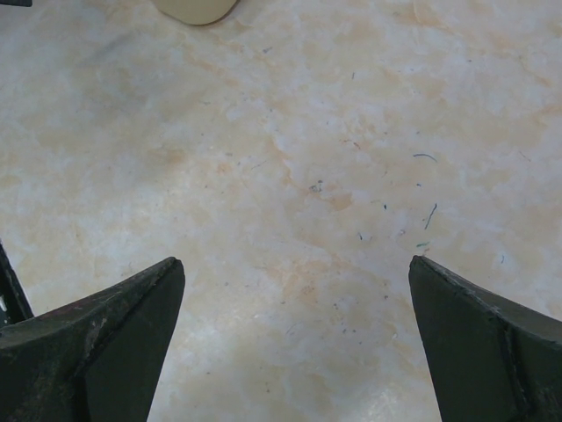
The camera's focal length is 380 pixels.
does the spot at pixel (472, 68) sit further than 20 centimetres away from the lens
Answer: yes
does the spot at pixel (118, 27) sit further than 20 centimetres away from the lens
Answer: yes
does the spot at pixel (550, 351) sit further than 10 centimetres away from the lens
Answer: no
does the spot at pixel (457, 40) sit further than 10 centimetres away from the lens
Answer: yes
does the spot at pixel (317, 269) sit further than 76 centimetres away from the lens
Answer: no
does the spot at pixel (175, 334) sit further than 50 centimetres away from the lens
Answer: no
